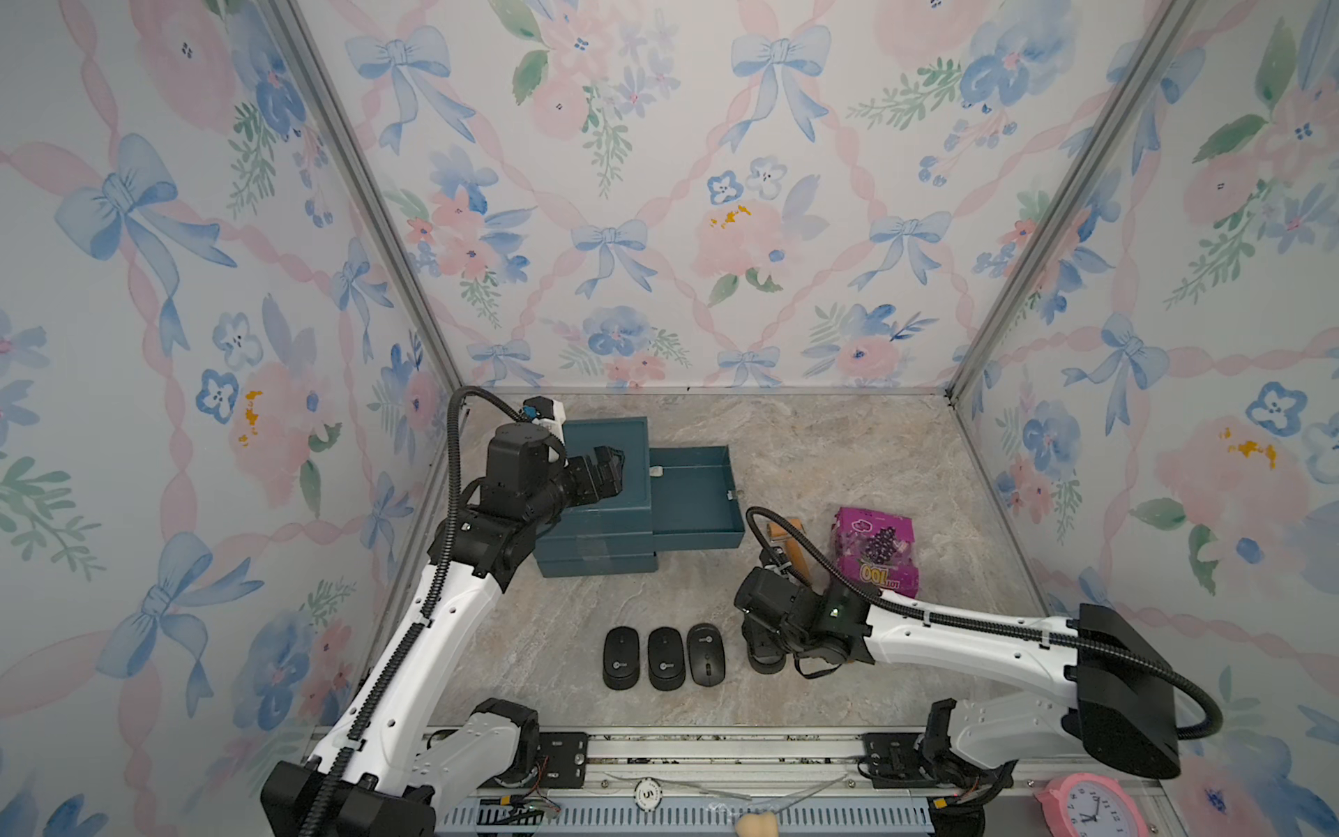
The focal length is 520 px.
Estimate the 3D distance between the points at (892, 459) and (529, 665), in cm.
82.0
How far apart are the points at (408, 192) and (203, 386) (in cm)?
50.7
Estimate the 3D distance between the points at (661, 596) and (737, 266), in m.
0.645
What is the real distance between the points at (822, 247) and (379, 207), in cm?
80.1
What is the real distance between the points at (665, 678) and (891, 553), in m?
0.437
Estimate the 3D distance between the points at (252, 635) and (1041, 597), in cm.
126.3
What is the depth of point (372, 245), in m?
0.935
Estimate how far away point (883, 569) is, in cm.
89.2
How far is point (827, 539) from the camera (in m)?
0.992
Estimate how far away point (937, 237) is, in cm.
98.2
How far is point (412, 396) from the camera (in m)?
1.094
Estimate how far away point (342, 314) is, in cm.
84.9
